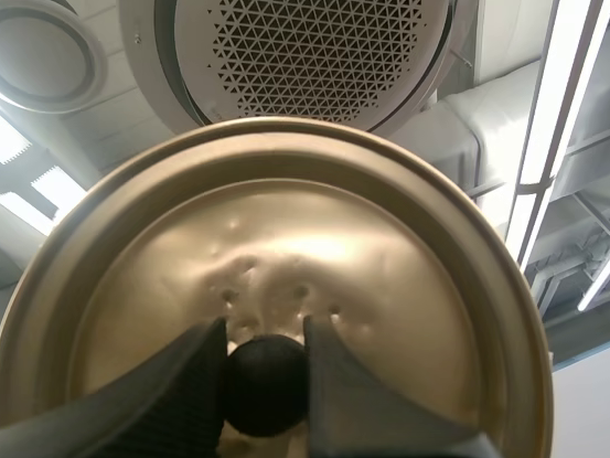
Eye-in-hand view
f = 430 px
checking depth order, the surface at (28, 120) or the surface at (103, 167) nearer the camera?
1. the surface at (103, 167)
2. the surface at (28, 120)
2
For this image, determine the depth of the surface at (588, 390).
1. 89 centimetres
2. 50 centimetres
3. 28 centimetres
2
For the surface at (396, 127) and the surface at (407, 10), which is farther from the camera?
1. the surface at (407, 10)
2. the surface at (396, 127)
2
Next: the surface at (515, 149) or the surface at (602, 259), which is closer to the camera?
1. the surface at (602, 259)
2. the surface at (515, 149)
2
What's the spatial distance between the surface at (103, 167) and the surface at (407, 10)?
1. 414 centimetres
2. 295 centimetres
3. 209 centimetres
3
